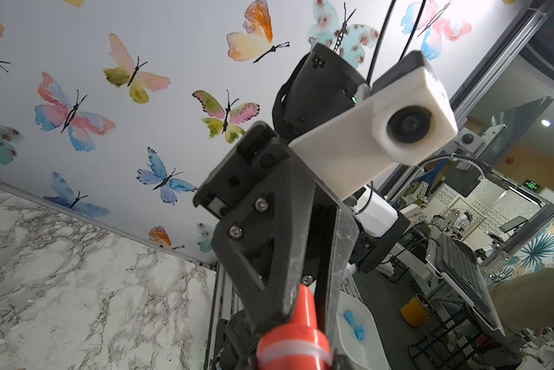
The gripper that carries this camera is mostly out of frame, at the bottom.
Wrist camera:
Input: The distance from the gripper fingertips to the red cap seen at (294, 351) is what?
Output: 0.014 m
